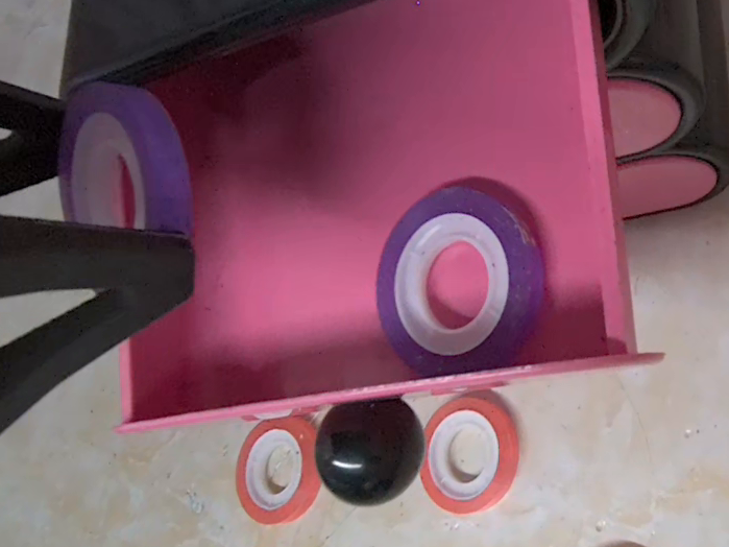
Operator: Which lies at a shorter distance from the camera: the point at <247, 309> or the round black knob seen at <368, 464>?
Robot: The round black knob seen at <368, 464>.
